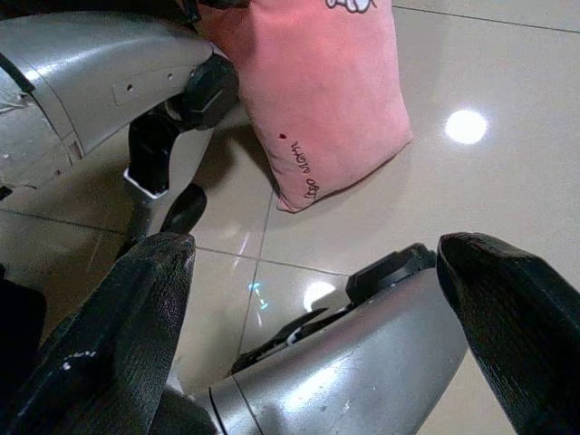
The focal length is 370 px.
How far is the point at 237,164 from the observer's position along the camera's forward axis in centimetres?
69.1

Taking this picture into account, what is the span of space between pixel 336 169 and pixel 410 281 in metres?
0.351

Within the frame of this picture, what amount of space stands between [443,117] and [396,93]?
188 millimetres

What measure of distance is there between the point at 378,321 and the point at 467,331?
121 millimetres

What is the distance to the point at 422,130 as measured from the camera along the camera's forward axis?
68.2cm

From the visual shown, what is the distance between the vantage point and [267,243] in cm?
65.7

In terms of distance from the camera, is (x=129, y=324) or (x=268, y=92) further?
(x=268, y=92)

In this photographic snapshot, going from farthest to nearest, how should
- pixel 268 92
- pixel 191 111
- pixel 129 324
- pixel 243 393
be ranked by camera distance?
pixel 268 92
pixel 191 111
pixel 243 393
pixel 129 324

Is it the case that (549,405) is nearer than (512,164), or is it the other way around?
(549,405)

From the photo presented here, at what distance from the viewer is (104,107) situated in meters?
0.288

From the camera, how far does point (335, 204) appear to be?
660 mm

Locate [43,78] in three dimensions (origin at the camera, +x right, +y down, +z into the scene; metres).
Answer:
(-0.152, -0.085, 0.233)

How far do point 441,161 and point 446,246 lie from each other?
2.040 feet

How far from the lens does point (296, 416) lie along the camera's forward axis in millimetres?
176

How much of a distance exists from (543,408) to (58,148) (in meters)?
0.297

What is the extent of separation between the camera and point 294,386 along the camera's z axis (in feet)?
0.595

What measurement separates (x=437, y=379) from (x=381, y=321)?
0.043 meters

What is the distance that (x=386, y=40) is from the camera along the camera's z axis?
48.2 cm

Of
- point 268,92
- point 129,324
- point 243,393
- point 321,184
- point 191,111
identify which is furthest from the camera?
point 321,184

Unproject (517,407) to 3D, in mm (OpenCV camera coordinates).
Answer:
(45, 38, 73)

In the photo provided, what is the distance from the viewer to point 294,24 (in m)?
0.430

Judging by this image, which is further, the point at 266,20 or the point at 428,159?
the point at 428,159

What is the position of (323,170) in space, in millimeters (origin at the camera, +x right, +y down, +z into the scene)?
(56, -69, 584)
